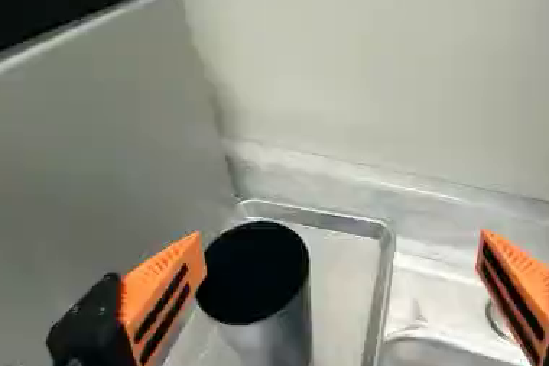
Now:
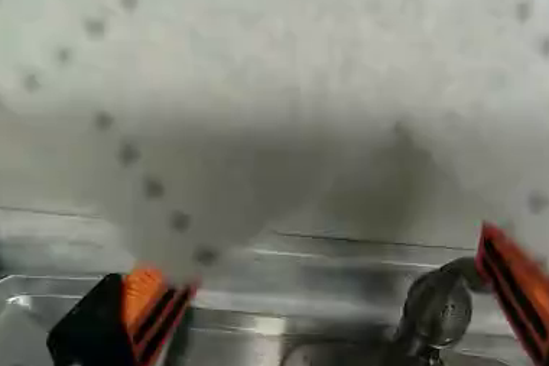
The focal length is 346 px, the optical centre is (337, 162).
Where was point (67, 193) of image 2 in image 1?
[323, 132]
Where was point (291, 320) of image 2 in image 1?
hidden
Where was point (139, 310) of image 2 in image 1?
on the gripper
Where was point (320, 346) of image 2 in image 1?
hidden
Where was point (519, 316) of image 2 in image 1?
on the gripper
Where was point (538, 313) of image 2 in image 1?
on the gripper
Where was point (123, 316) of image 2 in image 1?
on the gripper
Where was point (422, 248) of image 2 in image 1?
out of view
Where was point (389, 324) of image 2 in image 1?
out of view
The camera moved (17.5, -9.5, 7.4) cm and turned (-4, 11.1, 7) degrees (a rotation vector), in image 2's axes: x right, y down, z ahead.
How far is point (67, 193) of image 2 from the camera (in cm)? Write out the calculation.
Match in image 1: (323, 132)
Lens distortion: small
Without the rotation = (323, 132) rotated by (4, -11.1, -7) degrees = (249, 112)
Shift in x = 249 − 67 = 182 px
Pixels from centre = 249 − 337 = -88 px
Depth = (focal length × move right − pixels from centre × move ahead) / shift = (346 × 17.5 − (-88) × 7.4) / 182 = (6055 − (-651.2)) / 182 = 6706.2 / 182 = 36.8 cm
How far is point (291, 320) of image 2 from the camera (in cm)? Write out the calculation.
Match in image 1: hidden, so can't triangulate
Depth by eye ≈ 41.3 cm
